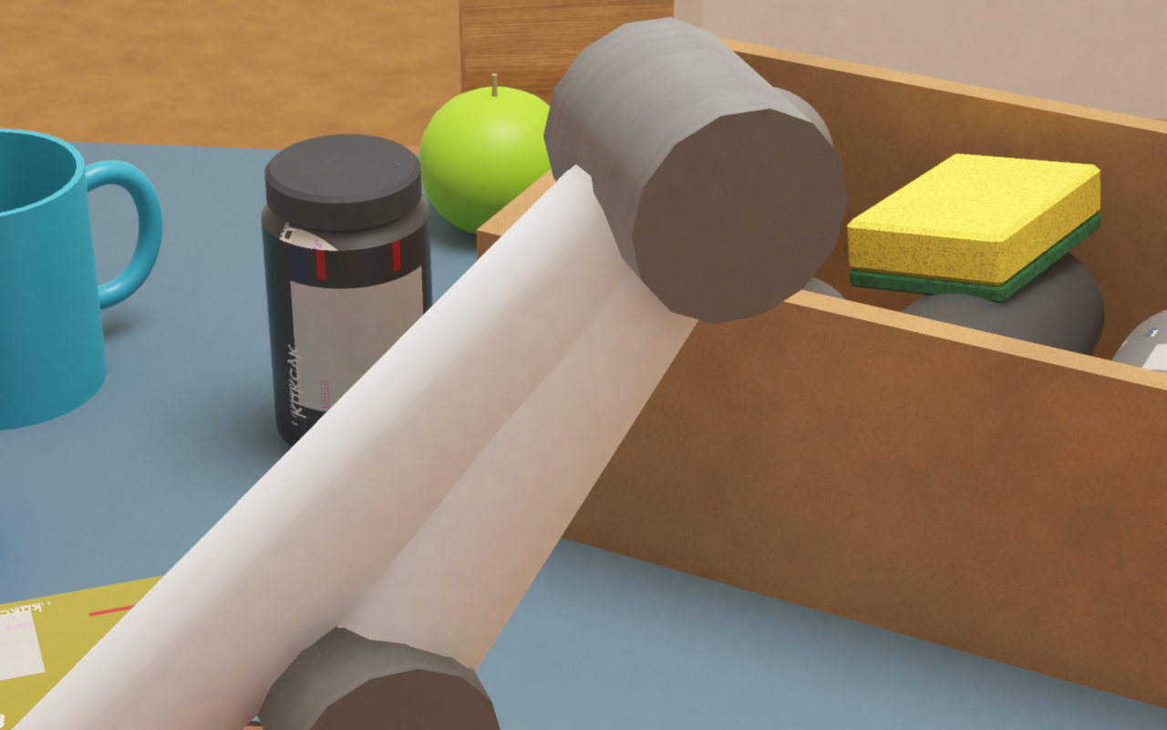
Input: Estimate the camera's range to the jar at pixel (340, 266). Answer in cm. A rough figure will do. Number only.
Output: 94
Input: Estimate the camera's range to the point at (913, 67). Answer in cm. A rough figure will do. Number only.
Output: 238
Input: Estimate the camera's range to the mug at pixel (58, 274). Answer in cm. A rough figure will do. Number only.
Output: 100
